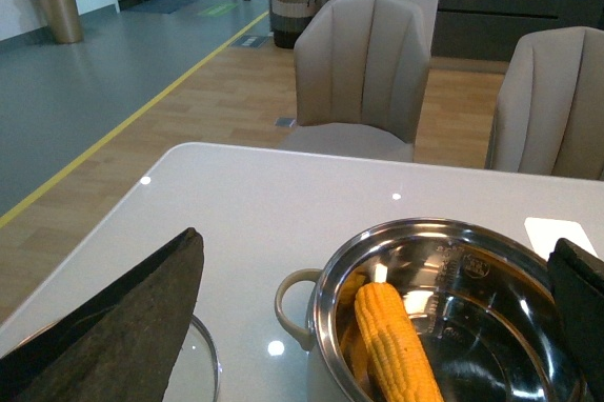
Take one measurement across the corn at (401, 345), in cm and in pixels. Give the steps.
Physical size ≈ 4.5 cm
Opposite edges: (371, 357), (419, 339)
Apparent size = √((419 - 371)² + (357 - 339)²) = 51 px
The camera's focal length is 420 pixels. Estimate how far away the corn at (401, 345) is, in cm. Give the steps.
Distance from the camera = focal length · physical size / apparent size = 420 · 4.5 / 51 = 37.1 cm
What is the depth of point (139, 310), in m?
0.072
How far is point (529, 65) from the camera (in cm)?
103.3
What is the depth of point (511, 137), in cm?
108.3
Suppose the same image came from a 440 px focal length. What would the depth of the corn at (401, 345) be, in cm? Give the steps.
Distance from the camera = focal length · physical size / apparent size = 440 · 4.5 / 51 = 38.8 cm
